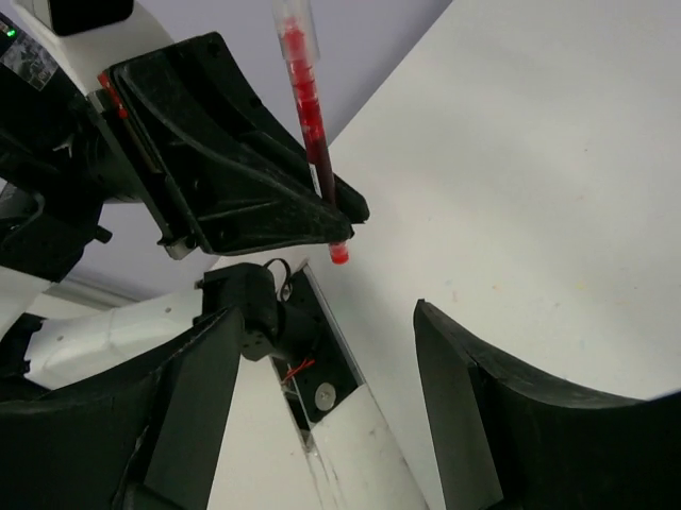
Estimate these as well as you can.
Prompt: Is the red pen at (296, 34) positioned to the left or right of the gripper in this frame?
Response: That's left.

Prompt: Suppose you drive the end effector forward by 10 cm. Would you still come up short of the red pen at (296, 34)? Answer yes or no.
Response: No.

